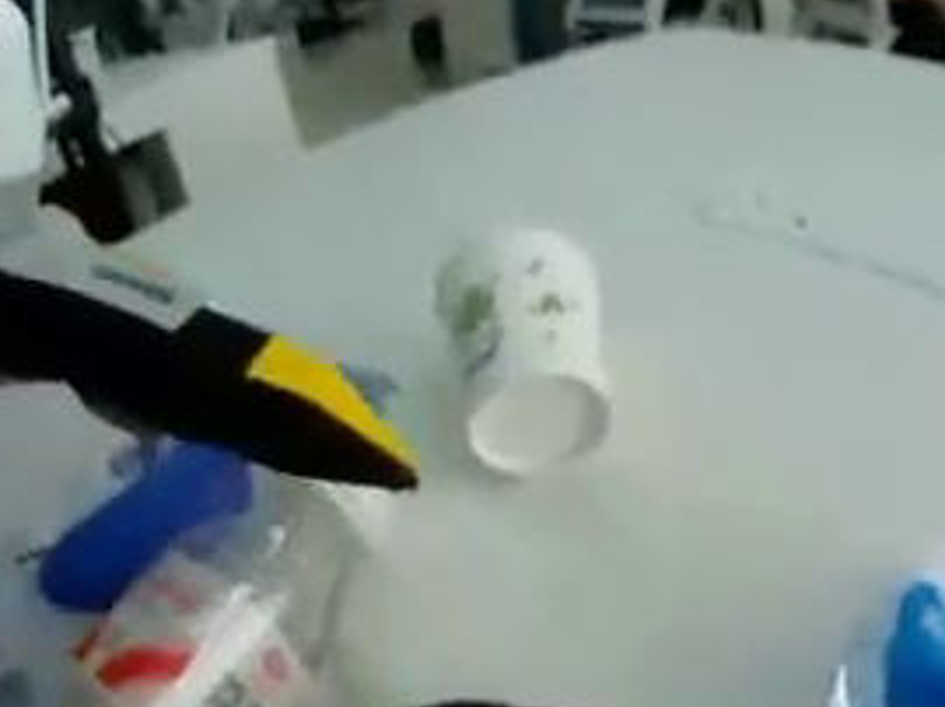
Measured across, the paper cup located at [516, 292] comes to 53mm.
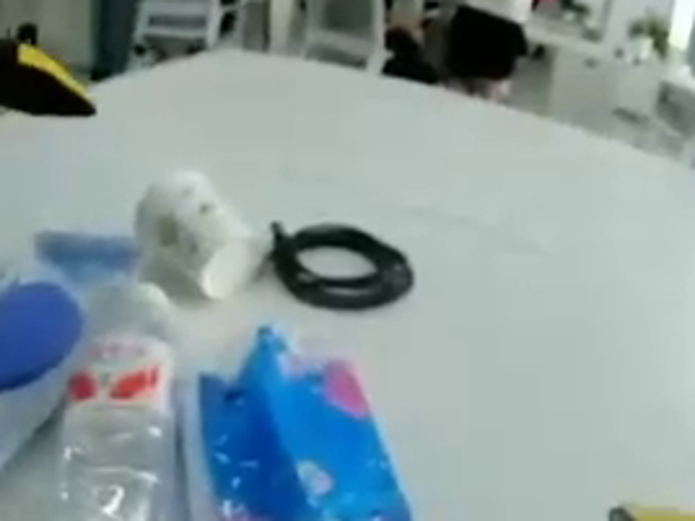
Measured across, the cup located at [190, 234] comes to 64mm.
